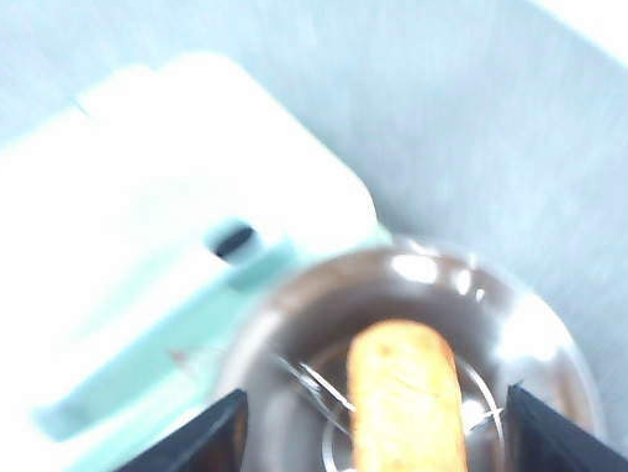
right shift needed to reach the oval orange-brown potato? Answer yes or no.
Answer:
Yes.
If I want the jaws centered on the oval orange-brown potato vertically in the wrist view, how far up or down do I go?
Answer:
The up/down offset of the oval orange-brown potato from the tool axis, in the tool frame, is 6.9 centimeters down.
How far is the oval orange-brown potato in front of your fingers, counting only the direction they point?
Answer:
Counting only the direction the gripper points, the oval orange-brown potato is ahead of the jaw tips by 8.0 centimeters.
